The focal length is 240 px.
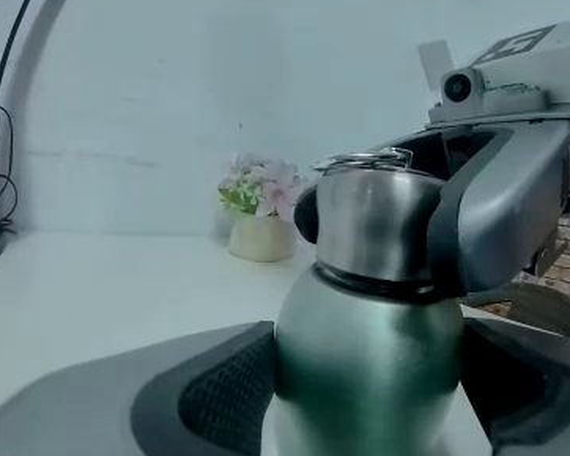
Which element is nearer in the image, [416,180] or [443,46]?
[416,180]

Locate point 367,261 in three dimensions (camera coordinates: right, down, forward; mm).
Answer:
(25, 11, 71)

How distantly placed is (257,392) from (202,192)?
19.85 inches

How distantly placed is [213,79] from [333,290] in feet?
1.883

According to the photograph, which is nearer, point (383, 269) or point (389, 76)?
point (383, 269)

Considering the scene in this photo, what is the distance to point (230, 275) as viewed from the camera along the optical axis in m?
0.363

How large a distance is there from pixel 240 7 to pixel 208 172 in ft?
1.350

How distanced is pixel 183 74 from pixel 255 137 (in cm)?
21.4

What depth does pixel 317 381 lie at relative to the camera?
0.259ft

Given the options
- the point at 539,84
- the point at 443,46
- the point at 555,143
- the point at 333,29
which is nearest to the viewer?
the point at 555,143

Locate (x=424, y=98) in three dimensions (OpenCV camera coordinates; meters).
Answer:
(0.612, -0.619, 0.872)

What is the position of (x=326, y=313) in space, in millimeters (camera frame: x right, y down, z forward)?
(13, 29, 78)

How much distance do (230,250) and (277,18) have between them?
59.4 cm

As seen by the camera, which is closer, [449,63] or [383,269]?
[383,269]

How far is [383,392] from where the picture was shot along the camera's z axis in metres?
0.068

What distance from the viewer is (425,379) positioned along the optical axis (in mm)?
66

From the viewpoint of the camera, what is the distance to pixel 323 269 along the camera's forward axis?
0.086 metres

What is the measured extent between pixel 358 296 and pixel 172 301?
0.839 ft

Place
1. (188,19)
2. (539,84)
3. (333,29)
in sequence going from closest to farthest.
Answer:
(539,84), (188,19), (333,29)

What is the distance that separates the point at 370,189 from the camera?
6.0cm

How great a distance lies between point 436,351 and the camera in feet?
0.217

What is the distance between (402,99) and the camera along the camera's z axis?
0.799 metres

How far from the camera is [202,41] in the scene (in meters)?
0.461
